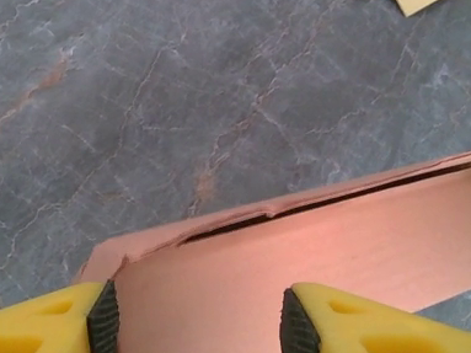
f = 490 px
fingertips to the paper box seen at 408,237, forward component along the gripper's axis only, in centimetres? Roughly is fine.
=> 6cm
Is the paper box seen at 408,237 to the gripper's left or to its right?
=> right
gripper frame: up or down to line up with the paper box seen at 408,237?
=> down
